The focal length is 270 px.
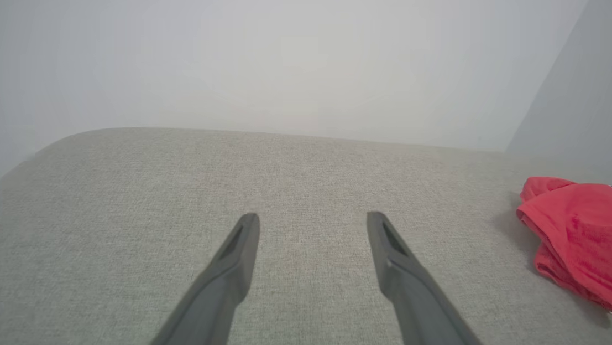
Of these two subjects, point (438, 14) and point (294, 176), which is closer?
point (294, 176)

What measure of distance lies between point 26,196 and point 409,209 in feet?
1.348

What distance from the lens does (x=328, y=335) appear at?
18.3 cm

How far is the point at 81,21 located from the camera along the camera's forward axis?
0.502 metres

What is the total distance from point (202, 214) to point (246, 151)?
0.139 metres

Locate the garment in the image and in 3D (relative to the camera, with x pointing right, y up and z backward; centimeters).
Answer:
(594, 233), at (26.4, -5.6, -22.7)

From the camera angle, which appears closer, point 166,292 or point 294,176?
point 166,292

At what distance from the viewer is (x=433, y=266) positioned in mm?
234

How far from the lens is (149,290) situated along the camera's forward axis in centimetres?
19.9

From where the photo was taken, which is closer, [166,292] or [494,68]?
[166,292]

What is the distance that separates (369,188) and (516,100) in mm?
607

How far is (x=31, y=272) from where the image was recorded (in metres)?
0.206

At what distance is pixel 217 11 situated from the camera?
0.512m

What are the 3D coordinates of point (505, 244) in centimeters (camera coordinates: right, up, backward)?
(20.3, -7.3, -26.3)

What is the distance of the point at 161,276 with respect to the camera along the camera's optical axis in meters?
0.209

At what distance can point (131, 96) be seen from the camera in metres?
0.584

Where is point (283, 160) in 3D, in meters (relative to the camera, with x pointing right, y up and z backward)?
(-0.029, 0.017, -0.365)

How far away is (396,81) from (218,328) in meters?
0.643
